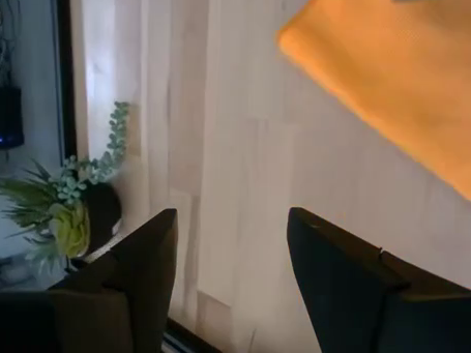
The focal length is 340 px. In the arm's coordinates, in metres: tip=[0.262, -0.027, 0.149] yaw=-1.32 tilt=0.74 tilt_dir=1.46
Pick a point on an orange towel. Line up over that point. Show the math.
Orange towel: at (418, 58)
Going straight down, the gripper lands at: (367, 178)
Offset right in the image ≈ 0.027 m
Offset up in the image ≈ 0.077 m
Image right, in the arm's axes = (cos(yaw), sin(yaw)) = (cos(-1.32), sin(-1.32)) = (0.248, -0.969)
Image up, in the arm's axes = (-sin(yaw), cos(yaw)) = (0.969, 0.248)
Move = offset right · image right + offset up · image up = 0.027 · (0.248, -0.969) + 0.077 · (0.969, 0.248) = (0.081, -0.007) m
New position = tip + move = (0.262, -0.027) + (0.081, -0.007) = (0.343, -0.034) m
Length of the move = √(0.081² + (-0.007)²) = 0.081 m
Lined up already (within 0.02 m)? 0.081 ≥ 0.02, so no
